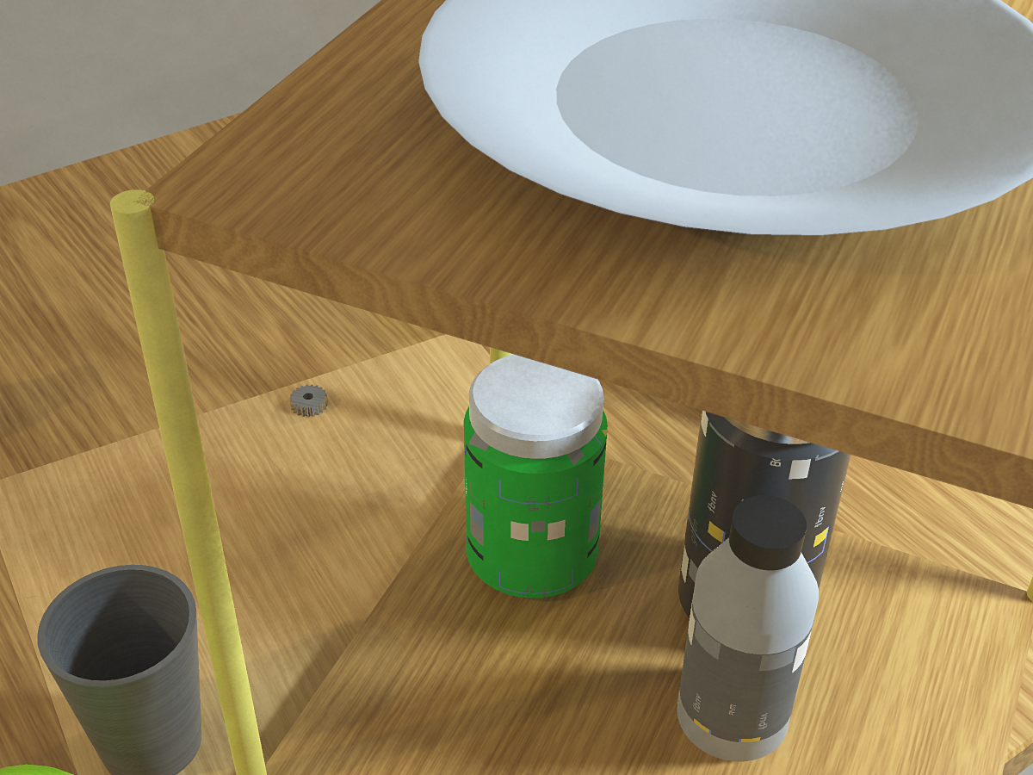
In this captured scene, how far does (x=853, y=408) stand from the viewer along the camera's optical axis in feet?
1.098

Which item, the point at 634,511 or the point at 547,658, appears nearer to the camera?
the point at 547,658

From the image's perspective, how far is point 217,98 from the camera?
2976 millimetres

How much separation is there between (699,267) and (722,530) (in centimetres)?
25.7

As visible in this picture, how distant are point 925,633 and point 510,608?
20.8 centimetres

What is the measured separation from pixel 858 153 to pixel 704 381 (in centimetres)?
11.5

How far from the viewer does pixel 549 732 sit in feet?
2.048

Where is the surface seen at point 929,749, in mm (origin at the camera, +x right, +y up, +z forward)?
(190, -167, 619)

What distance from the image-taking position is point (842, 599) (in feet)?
2.252

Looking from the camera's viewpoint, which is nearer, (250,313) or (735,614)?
(735,614)

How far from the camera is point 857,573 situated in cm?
70.0

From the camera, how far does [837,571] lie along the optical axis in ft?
2.300

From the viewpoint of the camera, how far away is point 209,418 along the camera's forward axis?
0.808 meters

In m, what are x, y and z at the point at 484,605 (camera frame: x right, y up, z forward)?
(-0.016, -0.111, 0.681)

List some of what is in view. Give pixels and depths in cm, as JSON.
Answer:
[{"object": "plate", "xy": [745, 105], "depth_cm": 44.2}, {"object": "bottle", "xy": [748, 633], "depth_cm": 55.5}]

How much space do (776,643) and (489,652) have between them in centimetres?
15.9

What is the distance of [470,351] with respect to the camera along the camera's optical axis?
33.81 inches

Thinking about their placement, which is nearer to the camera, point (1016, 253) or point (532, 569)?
point (1016, 253)
